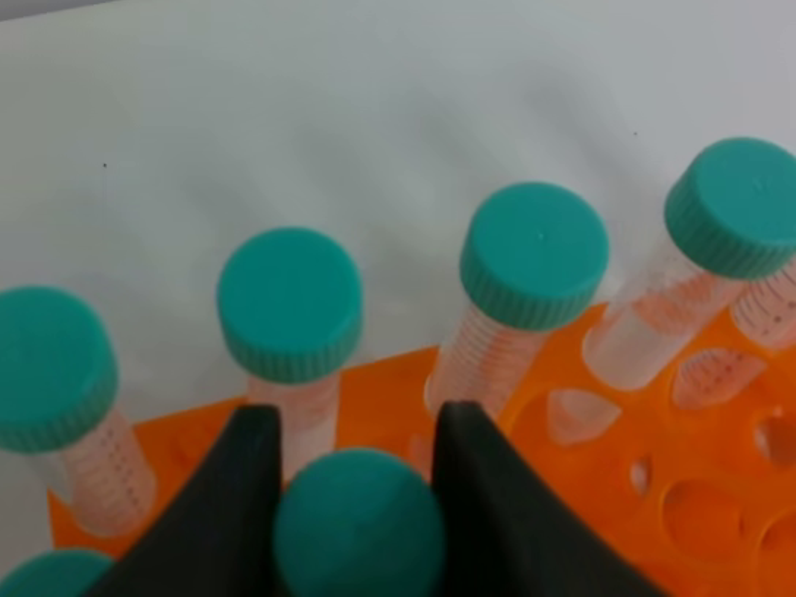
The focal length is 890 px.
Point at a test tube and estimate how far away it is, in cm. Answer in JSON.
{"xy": [357, 530], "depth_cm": 9.9}
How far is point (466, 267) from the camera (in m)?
0.12
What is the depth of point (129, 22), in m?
0.30
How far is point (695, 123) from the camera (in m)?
0.29
